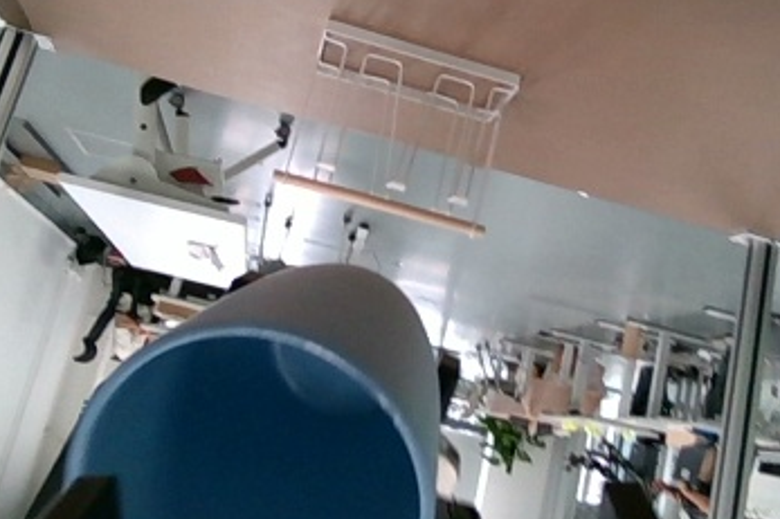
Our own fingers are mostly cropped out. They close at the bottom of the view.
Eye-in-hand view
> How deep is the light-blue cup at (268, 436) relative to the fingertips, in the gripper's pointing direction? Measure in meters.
Roughly 0.088 meters ahead of the tips.
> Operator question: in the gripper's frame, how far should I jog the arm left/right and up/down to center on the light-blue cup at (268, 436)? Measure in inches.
It's 1.4 inches to the left and 0.9 inches down.
